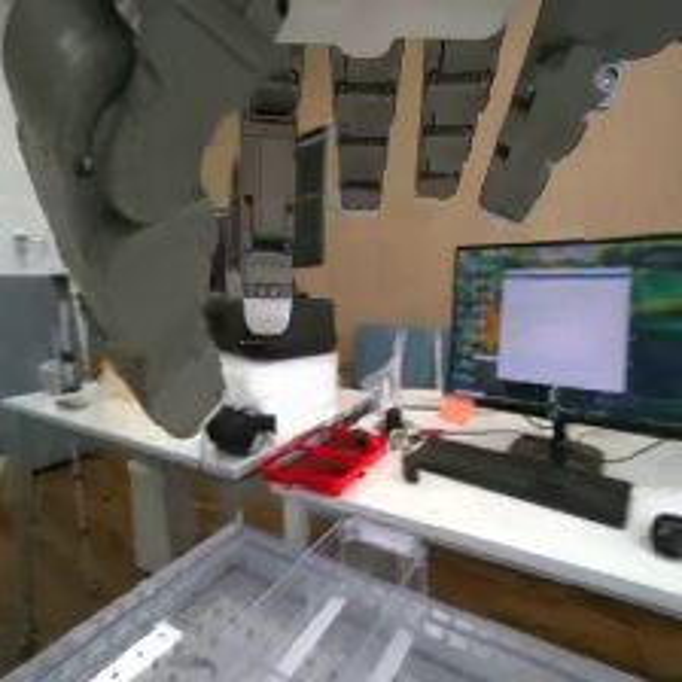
Question: Which of the spot at (101, 500) and the spot at (391, 650) is at the front, depth-wise? Reply in plain English.
Answer: Looking at the spot at (101, 500) and the spot at (391, 650), the camera sits closer to the spot at (391, 650).

Question: What's the camera depth reading for the spot at (458, 199)? Reply in plain English.
Answer: The camera is separated from the spot at (458, 199) by 2.78 meters.

Question: Measure the spot at (497, 382) to the spot at (558, 199), straight line. Reply in plain English.
Answer: The spot at (558, 199) lies at a distance from the spot at (497, 382) of about 1.81 meters.

Question: Find the real distance, not the image one, between the spot at (458, 199) and the spot at (101, 500). Reply in plain English.
Answer: distance from the spot at (458, 199) to the spot at (101, 500) is roughly 2.89 meters

Question: Work out how far the spot at (513, 446) is from the camera's viewpoint. Reply in plain English.
Answer: The distance from the camera to the spot at (513, 446) is 1.07 meters.

Question: How far away from the viewer does the spot at (7, 366) sit? Reply in plain English.
Answer: The spot at (7, 366) sits 3.00 meters from the camera.

